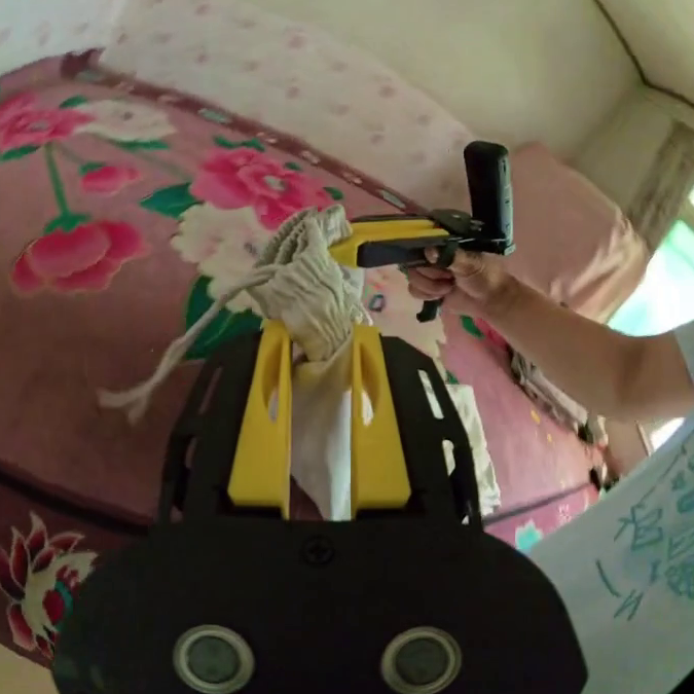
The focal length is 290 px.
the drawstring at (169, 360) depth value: 31.2 cm
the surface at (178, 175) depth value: 57.6 cm
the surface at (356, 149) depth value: 140.3 cm
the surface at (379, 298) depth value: 72.9 cm
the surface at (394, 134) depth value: 135.3 cm
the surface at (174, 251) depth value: 43.4 cm
